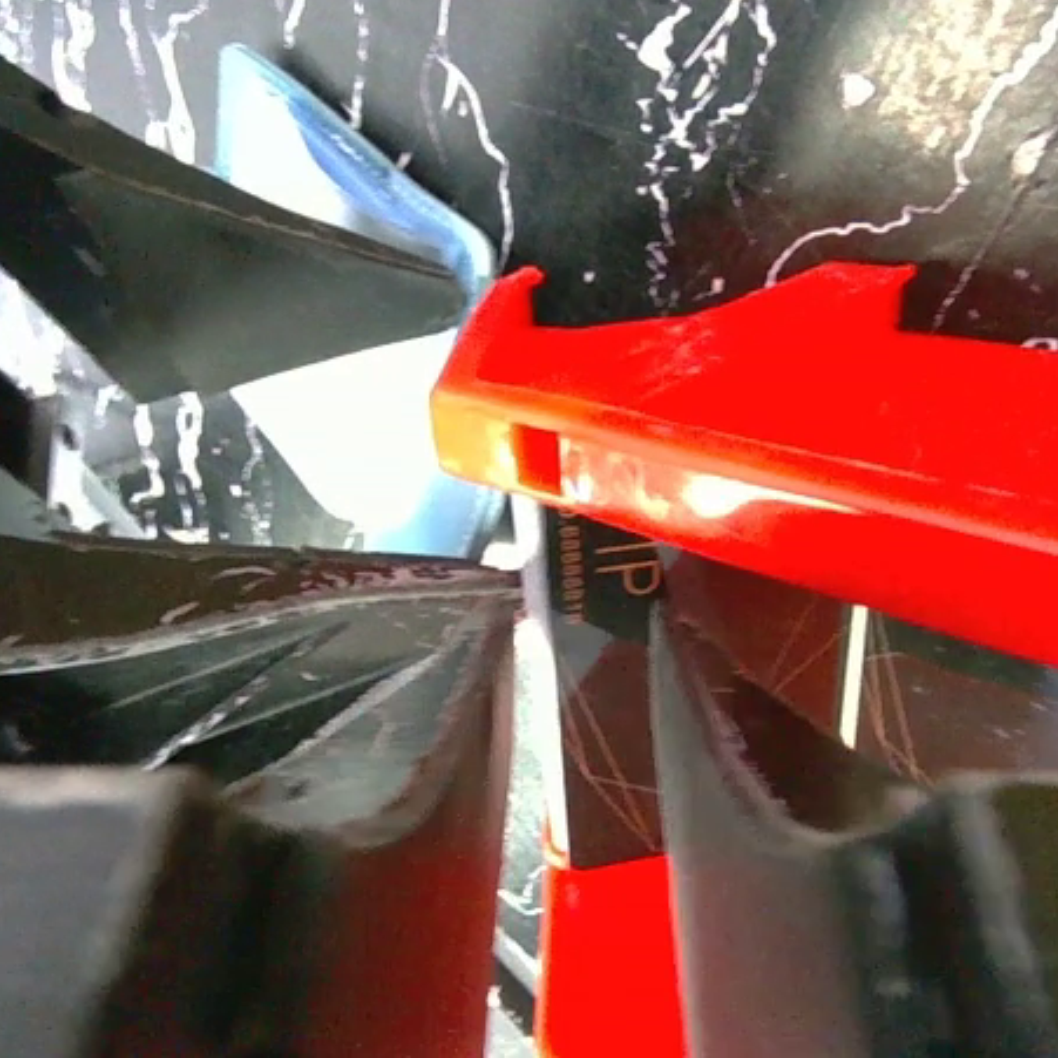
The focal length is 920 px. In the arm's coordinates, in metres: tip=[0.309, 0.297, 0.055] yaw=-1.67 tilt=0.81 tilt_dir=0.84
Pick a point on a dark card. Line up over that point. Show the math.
Dark card: pixel (601, 742)
Spot straight below the gripper: (589, 622)
Offset right in the image ≈ 0.001 m
Offset up in the image ≈ -0.024 m
Image right, in the arm's axes = (cos(yaw), sin(yaw)) = (cos(-1.67), sin(-1.67)) = (-0.099, -0.995)
Image up, in the arm's axes = (-sin(yaw), cos(yaw)) = (0.995, -0.099)
Move = offset right × image right + offset up × image up = 0.001 × (-0.099, -0.995) + (-0.024) × (0.995, -0.099) = (-0.024, 0.001) m
New position = tip + move = (0.309, 0.297) + (-0.024, 0.001) = (0.285, 0.298) m
Length of the move = √((-0.024)² + 0.001²) = 0.024 m
Already lined up (within 0.02 m)? 0.024 ≥ 0.02, so no
